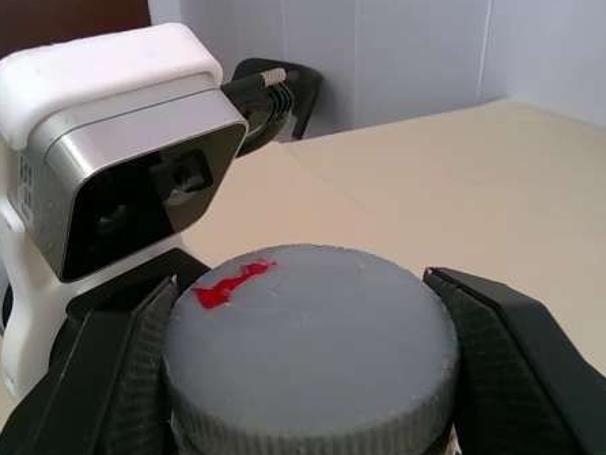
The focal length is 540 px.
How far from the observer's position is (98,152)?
0.086 m

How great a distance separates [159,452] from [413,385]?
0.132ft

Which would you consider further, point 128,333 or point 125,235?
point 125,235

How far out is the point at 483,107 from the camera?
794 mm

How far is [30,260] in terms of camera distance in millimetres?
110

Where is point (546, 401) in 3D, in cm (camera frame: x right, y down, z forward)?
(2.8, 2.0, 6.4)

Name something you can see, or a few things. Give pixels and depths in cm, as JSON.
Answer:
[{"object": "lid", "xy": [309, 351], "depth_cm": 7.9}]

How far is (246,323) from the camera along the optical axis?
8.5 cm

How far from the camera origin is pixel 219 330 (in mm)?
85

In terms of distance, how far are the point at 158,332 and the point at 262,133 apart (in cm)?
6.6

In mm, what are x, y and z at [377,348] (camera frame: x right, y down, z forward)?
(11, 18, 79)

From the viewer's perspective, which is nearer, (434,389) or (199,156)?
(434,389)

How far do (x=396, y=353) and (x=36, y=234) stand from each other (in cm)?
7.2

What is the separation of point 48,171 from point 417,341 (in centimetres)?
6.6

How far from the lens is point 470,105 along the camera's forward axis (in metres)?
0.895

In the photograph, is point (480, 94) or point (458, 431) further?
point (480, 94)

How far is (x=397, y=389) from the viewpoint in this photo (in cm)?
7.3

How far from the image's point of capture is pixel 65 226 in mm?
90
